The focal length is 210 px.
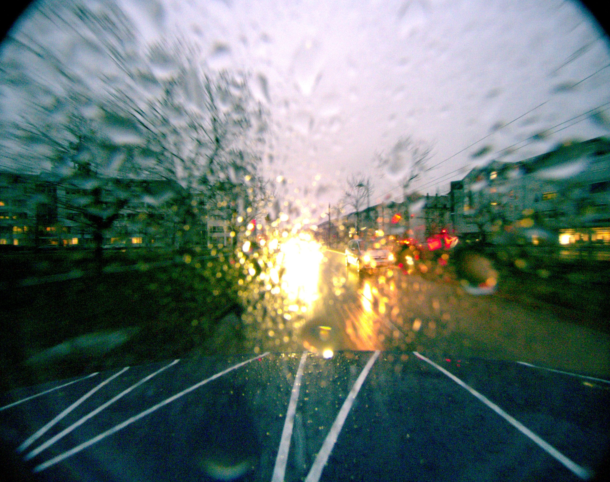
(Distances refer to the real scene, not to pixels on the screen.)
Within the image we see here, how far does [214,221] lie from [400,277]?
7011 cm

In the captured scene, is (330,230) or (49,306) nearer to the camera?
(49,306)

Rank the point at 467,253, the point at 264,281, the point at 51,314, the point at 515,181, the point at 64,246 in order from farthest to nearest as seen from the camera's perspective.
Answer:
1. the point at 64,246
2. the point at 515,181
3. the point at 467,253
4. the point at 264,281
5. the point at 51,314

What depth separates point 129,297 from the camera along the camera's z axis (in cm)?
596

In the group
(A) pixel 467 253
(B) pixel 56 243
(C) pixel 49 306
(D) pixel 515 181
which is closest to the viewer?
(C) pixel 49 306

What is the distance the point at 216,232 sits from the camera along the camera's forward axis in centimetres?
7027

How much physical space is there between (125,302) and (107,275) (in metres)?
7.29

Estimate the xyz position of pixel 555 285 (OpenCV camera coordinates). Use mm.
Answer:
(7859, 1323, 6737)

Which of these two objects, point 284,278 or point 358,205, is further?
point 358,205

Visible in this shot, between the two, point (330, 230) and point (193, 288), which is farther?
point (330, 230)

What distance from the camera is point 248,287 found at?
730 cm

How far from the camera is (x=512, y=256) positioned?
52.1ft

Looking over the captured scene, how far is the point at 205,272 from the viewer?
10728 millimetres

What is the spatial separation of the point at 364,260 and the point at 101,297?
9.96 m

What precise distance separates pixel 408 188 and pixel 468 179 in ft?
168

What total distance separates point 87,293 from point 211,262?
9625 mm

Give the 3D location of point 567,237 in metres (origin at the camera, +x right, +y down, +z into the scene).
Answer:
(43.57, -1.00, 35.75)

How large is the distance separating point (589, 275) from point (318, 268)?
11.3 m

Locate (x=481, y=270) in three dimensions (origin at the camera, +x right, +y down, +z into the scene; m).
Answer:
(7.96, 1.22, 9.74)

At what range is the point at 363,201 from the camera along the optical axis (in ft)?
68.8

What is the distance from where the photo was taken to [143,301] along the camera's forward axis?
18.8ft

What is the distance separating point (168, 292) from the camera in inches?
259

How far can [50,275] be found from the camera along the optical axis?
10455 millimetres
